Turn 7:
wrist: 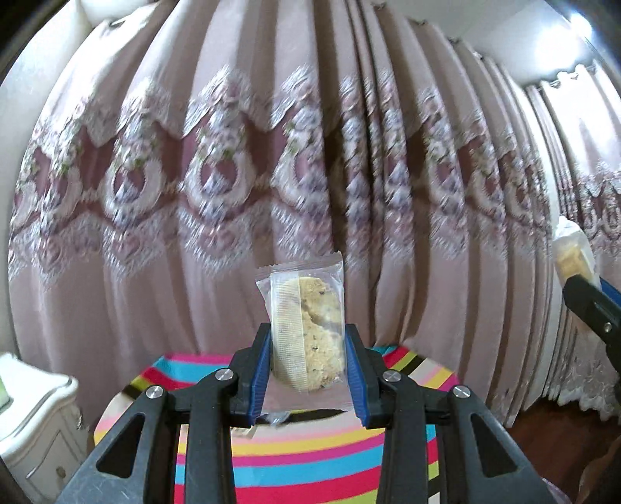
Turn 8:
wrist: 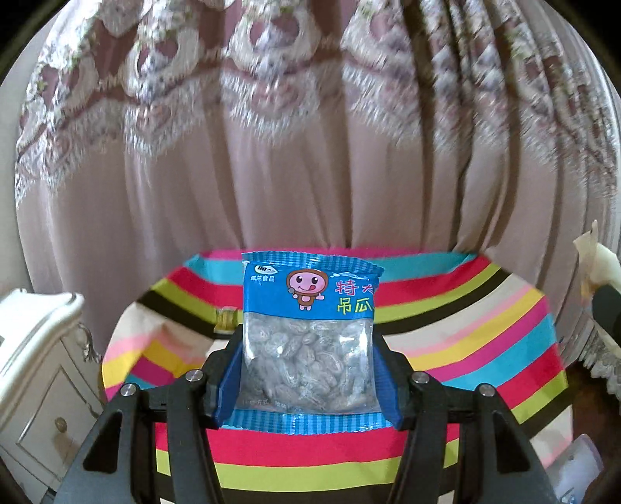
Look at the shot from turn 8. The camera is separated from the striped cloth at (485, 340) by 389 millimetres.
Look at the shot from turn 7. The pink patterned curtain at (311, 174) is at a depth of 610 millimetres.
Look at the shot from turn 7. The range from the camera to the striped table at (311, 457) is 417 millimetres.
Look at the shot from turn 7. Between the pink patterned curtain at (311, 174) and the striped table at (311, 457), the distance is 712 millimetres.
